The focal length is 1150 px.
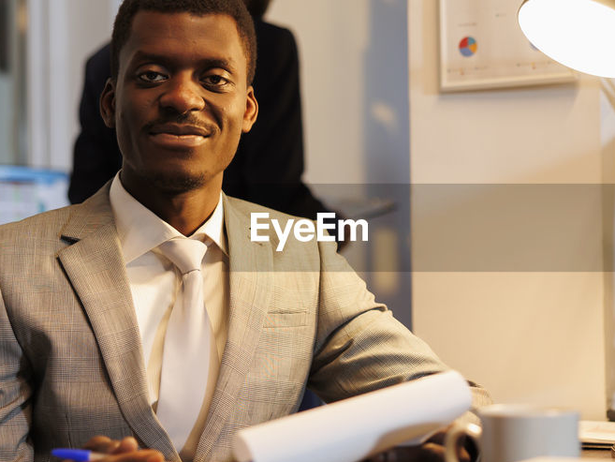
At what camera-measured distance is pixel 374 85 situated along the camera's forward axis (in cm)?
489

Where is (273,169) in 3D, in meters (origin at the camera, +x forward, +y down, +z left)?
(2.66, -0.14, 0.08)

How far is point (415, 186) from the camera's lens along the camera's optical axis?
2168 mm

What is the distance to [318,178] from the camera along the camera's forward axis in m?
4.53

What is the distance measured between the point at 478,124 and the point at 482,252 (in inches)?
9.4

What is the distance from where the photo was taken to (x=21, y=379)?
135 centimetres

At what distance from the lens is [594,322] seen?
201 centimetres

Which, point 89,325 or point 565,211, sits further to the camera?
point 565,211

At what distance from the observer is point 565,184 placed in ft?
6.66

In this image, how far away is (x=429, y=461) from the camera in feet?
3.76

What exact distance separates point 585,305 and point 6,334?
1.08m

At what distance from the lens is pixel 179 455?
1.38 metres

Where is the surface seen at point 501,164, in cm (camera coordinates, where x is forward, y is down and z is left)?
(209, -12, -36)

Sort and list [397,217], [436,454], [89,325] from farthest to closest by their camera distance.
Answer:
[397,217] > [89,325] > [436,454]

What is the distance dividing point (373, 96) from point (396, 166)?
343mm

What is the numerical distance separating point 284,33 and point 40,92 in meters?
1.67

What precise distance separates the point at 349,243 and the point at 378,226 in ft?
3.48

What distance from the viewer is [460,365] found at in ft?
7.02

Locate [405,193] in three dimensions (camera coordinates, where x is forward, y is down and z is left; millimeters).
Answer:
(4938, -162, -425)

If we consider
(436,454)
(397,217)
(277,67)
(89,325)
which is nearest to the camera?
(436,454)

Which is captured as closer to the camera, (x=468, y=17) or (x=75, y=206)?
(x=75, y=206)

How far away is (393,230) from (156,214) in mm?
3346

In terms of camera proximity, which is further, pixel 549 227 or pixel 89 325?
pixel 549 227
